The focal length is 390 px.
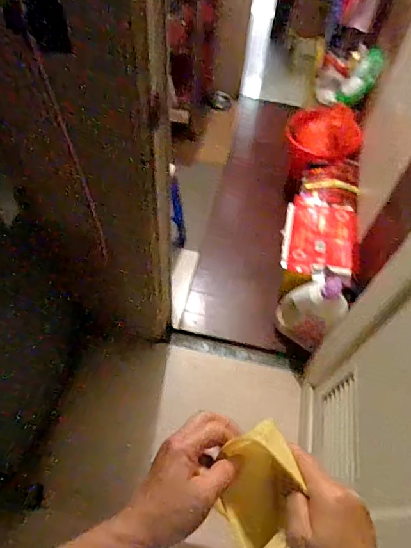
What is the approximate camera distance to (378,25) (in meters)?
1.806

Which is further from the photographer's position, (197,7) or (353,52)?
(353,52)

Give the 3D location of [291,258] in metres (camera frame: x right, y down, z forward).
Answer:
(0.306, -0.056, 1.402)

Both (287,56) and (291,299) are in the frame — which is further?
(287,56)

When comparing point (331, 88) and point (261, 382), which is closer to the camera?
point (261, 382)

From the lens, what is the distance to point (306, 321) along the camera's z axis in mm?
1385

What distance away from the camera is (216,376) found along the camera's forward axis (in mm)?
1520

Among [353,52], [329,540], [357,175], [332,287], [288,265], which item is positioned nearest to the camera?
[329,540]

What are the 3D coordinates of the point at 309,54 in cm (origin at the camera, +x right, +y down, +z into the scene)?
(64.8, -137.0, 245.3)

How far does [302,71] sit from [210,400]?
2.148 meters

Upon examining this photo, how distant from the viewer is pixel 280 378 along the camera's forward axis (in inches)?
58.95

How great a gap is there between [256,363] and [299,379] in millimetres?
176

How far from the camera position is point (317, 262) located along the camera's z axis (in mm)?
1415

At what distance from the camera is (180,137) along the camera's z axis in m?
1.979

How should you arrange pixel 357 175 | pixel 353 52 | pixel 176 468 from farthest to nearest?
pixel 353 52 → pixel 357 175 → pixel 176 468

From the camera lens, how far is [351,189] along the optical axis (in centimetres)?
165.1

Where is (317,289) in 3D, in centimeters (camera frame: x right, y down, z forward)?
(37.6, 5.0, 131.7)

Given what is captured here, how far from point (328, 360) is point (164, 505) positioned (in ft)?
3.202

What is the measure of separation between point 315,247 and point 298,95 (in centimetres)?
161.2

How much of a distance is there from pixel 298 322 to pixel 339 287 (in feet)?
0.739

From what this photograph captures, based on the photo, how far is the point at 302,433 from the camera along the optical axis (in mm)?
1320

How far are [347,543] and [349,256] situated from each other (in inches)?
50.21

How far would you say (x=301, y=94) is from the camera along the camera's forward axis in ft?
8.544
